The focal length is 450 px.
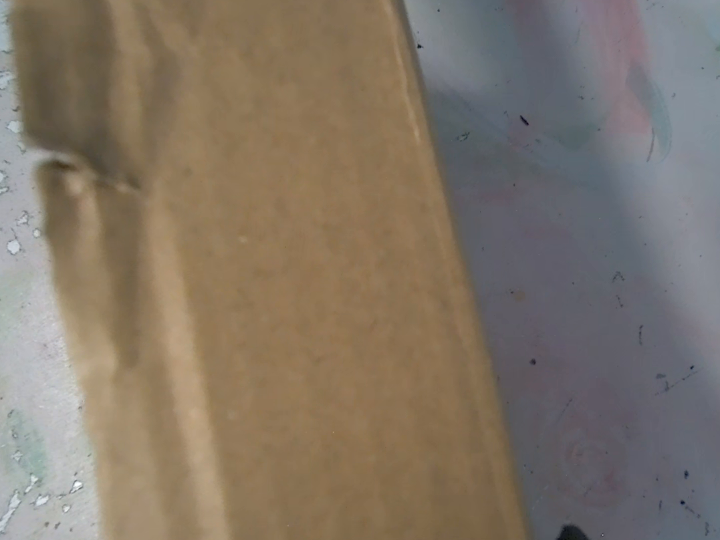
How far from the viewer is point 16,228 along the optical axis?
24.4cm

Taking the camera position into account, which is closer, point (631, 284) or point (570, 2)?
point (631, 284)

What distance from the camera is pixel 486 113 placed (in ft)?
0.813

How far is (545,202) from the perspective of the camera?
0.239 m

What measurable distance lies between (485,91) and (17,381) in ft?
0.898

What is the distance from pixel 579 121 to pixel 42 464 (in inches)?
12.53

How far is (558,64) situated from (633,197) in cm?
8.2

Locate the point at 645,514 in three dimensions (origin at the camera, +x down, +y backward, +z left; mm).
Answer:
(117, -211, -146)

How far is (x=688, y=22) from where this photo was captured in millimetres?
255

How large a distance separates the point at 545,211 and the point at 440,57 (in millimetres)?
99

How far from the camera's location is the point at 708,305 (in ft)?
0.747

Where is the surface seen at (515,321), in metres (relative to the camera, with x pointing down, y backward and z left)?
(0.026, -0.229, -0.083)

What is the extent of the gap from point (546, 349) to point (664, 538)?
107 millimetres

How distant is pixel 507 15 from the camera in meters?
0.257

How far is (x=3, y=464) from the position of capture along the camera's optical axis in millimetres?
226

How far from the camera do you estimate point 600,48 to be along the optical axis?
0.830 feet

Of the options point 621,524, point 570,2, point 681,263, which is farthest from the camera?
point 570,2

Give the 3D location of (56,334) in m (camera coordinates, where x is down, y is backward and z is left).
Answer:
(0.030, -0.235, 0.146)

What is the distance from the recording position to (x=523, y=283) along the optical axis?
0.762ft

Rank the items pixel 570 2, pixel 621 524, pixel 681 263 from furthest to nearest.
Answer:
pixel 570 2 → pixel 681 263 → pixel 621 524

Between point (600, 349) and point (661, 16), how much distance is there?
18.8 centimetres

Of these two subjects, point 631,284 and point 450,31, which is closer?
point 631,284

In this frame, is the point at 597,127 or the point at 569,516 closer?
the point at 569,516
